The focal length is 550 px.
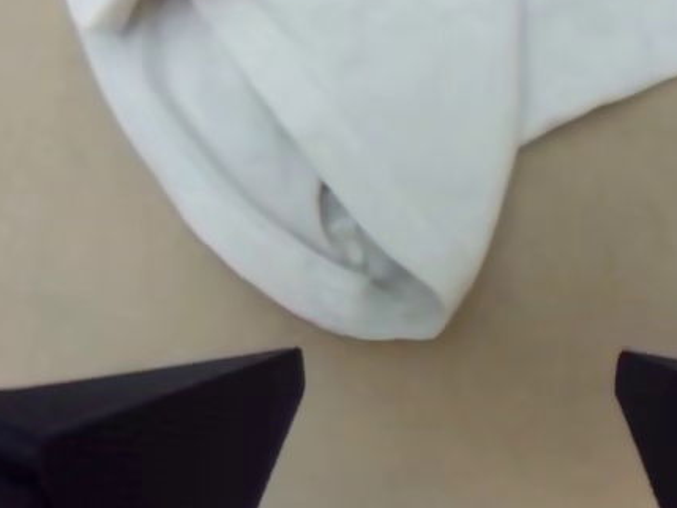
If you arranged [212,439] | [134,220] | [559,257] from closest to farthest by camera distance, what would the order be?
[212,439], [559,257], [134,220]

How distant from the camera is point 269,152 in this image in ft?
0.693

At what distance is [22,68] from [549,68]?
0.838ft

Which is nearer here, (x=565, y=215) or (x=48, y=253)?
(x=565, y=215)

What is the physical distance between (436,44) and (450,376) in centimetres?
13.1

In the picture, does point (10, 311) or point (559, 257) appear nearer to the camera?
point (559, 257)

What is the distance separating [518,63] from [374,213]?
0.085 metres

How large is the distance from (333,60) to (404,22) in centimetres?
3.4

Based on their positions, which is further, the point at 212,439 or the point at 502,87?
the point at 502,87

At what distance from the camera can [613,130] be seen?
0.194 m

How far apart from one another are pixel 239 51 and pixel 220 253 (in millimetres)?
85

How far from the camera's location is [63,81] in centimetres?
23.1

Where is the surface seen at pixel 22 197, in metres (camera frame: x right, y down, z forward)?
(-0.151, -0.023, 0.226)

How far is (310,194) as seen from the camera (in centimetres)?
20.7

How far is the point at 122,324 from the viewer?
211mm

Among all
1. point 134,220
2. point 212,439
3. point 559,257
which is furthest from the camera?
point 134,220

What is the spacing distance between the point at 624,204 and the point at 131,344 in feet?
0.669

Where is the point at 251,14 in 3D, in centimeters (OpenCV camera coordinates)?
(-4.2, -10.2, 22.0)

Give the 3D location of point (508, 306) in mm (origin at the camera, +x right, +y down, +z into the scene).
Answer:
(62, 20, 192)

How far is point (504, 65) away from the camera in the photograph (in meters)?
0.203

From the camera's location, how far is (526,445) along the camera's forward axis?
0.604 feet

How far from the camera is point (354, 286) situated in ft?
0.656

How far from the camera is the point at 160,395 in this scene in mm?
68
